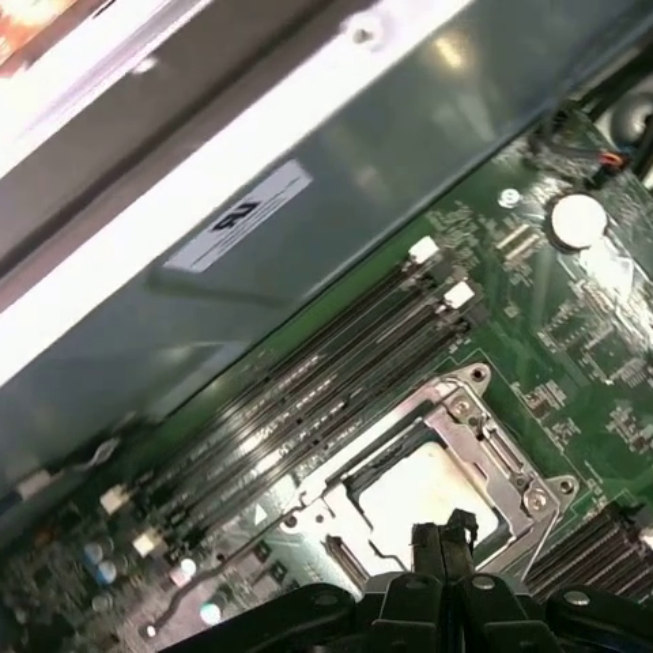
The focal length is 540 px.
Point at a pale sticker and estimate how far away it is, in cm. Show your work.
Position in the image: (289, 180)
Endpoints: (178, 270), (302, 168)
Size in the image = sqrt((302 - 178)**2 + (270 - 168)**2) = 161 px
True size ~ 3.1 cm
Distance = focal length * true size / size in the image = 540 * 3.1 / 161 = 10.4 cm
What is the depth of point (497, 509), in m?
0.21
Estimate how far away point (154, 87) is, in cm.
6.0
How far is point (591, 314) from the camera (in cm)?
21.1
